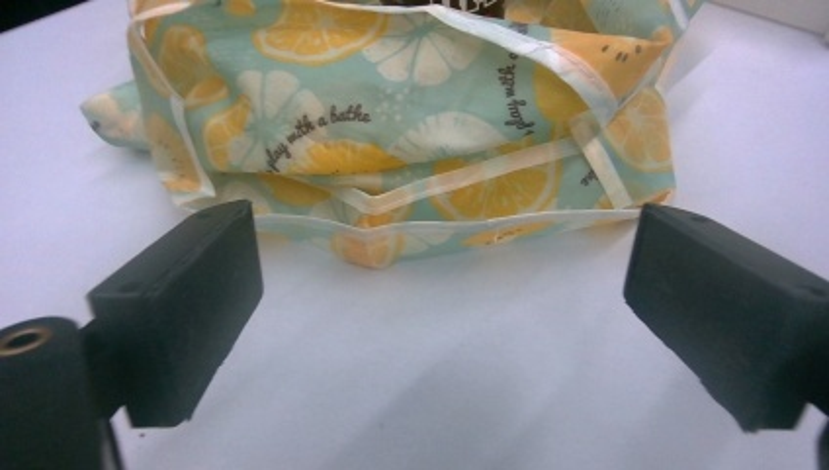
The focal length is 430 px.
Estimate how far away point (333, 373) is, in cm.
13.6
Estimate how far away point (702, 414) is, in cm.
11.8
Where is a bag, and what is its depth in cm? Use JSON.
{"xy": [421, 132], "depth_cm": 13.9}
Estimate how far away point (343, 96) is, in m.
0.14
